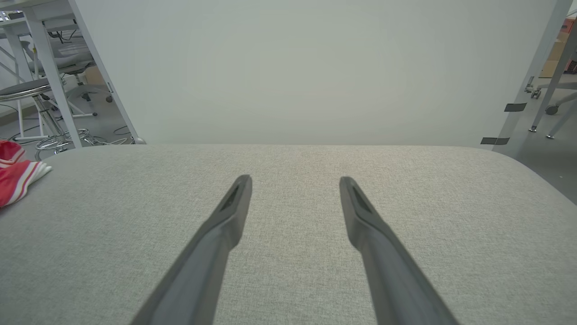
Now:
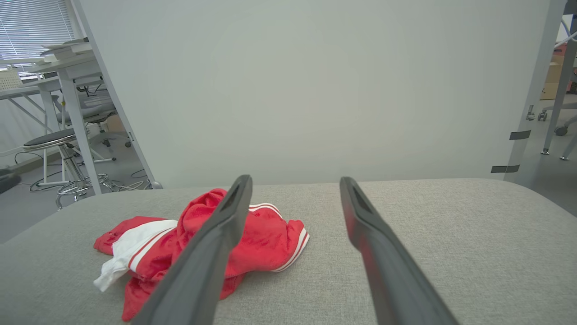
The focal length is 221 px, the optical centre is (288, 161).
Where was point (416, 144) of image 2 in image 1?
[410, 110]
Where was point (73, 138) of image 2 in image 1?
[47, 88]
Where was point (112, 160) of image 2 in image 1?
[93, 115]
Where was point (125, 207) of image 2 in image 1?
[105, 161]
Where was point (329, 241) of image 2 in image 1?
[317, 200]
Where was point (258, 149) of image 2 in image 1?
[248, 107]
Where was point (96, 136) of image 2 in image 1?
[74, 89]
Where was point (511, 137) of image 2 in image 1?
[506, 109]
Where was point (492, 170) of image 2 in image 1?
[482, 142]
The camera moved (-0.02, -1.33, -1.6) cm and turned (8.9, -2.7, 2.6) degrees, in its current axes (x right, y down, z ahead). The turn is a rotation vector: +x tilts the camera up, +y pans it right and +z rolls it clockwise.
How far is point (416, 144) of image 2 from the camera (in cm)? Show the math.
Match in image 1: (410, 110)
Lens distortion: small
Corrected for the turn = (410, 110) rotated by (-8.9, 2.7, -2.6) degrees = (419, 139)
Parallax in y = 139 - 144 = -5 px, too small to triangulate
Estimated depth: about 58.5 cm
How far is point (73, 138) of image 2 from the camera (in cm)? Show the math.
Match in image 1: (47, 88)
Lens distortion: too large to triangulate
Estimated depth: about 117.7 cm
